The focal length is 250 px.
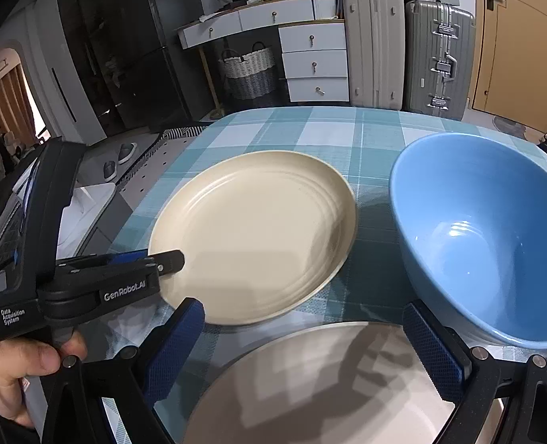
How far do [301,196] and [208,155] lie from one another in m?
0.188

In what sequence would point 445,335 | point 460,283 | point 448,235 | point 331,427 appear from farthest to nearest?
point 448,235 → point 460,283 → point 331,427 → point 445,335

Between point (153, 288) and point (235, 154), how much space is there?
0.244 metres

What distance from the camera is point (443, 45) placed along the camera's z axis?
711 mm

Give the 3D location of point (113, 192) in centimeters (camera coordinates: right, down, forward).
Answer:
(-44.4, -8.6, 56.5)

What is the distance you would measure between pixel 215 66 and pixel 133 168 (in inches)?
35.22

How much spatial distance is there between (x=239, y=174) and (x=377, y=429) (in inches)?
10.90

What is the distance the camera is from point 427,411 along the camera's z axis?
0.313ft

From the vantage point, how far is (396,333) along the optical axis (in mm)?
120

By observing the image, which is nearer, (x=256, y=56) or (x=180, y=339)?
(x=180, y=339)

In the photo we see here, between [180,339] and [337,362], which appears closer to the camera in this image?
[180,339]

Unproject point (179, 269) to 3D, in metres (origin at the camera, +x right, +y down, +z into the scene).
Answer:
(-0.086, 0.042, 0.207)

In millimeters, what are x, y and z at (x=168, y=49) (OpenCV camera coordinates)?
(-716, -1112, 1188)

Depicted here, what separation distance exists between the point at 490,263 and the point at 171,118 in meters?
1.952

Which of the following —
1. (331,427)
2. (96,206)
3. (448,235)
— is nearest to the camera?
(331,427)

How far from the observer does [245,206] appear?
0.252 m

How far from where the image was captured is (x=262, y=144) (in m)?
0.343

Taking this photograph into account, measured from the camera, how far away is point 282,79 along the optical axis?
1314 mm

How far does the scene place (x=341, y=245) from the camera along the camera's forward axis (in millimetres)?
186

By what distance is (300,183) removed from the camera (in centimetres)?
25.4

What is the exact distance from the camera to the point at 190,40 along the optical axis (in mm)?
1128

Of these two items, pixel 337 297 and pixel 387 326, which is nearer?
pixel 387 326

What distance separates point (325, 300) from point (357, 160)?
0.591 feet
